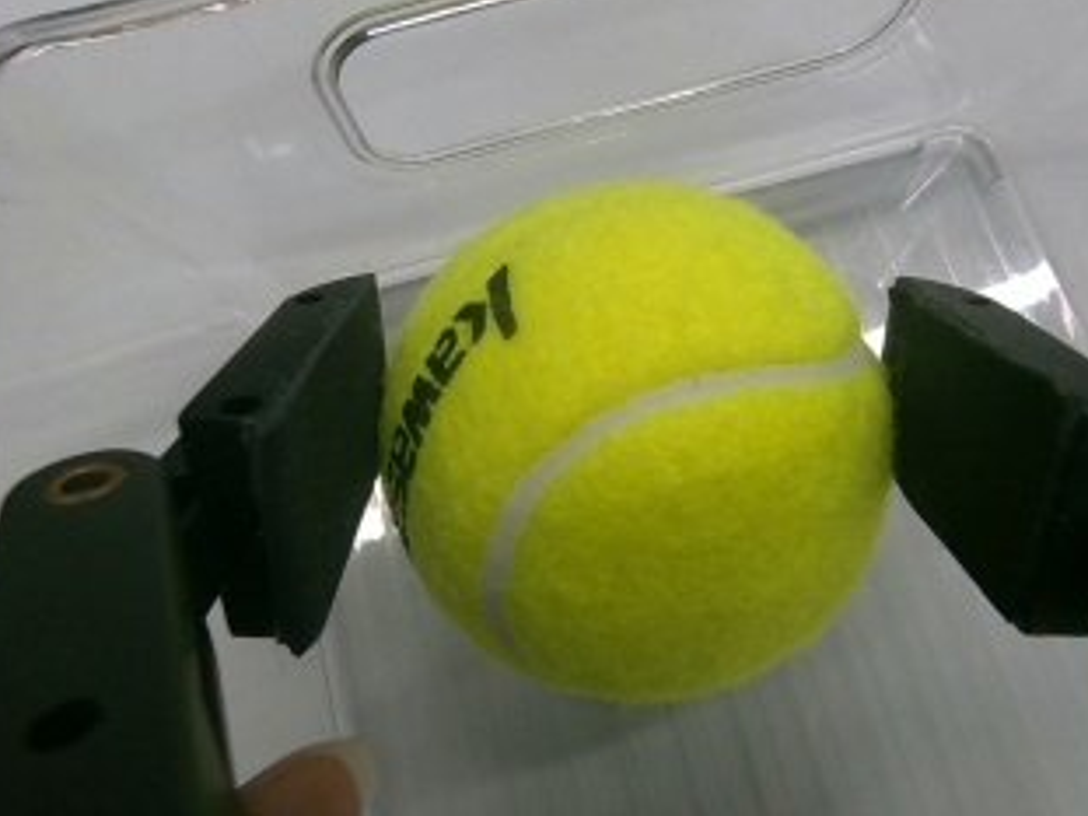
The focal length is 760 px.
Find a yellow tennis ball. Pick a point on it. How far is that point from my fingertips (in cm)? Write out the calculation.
Where the fingertips would meet: pixel (617, 363), depth ≈ 10.8 cm
Yellow tennis ball: pixel (638, 443), depth ≈ 6.6 cm
Ahead = object depth − fingertip depth = 6.6 − 10.8 = -4.2 cm
Right of the fingertips ≈ 0.0 cm
Down from the fingertips ≈ 0.9 cm
Distance = √(ahead² + right² + down²) = √((-4.2)² + 0.0² + 0.9²) = 4.3 cm
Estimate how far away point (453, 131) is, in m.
0.161
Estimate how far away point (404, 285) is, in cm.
15.1
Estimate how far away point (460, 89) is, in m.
0.164
